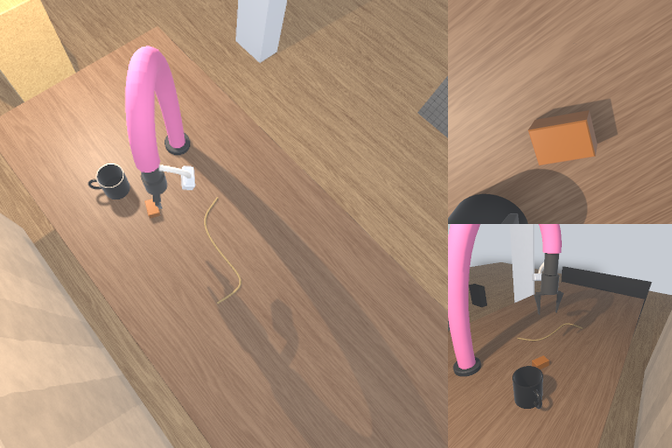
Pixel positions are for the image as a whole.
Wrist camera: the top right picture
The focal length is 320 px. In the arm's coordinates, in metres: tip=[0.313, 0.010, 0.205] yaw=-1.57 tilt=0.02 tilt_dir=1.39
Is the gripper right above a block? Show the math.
Block: at (563, 137)
Going straight down, the gripper lands at: (614, 83)
Gap right in the picture: about -0.045 m
Gap up in the picture: about -0.044 m
Picture right, in the arm's axes = (cos(yaw), sin(yaw)) = (cos(-1.57), sin(-1.57)) = (0.001, -1.000)
Picture up, in the arm's axes = (-sin(yaw), cos(yaw)) = (1.000, 0.001)
Move = gap right * picture right + gap up * picture up = -0.045 * (0.001, -1.000) + (-0.044) * (1.000, 0.001) = (-0.044, 0.045) m
Goal = tip + move = (0.313, 0.010) + (-0.044, 0.045) = (0.269, 0.055) m
Length of the move = sqrt((-0.044)^2 + 0.045^2) = 0.063 m
Lined up (within 0.02 m)? 0.063 >= 0.02, so no
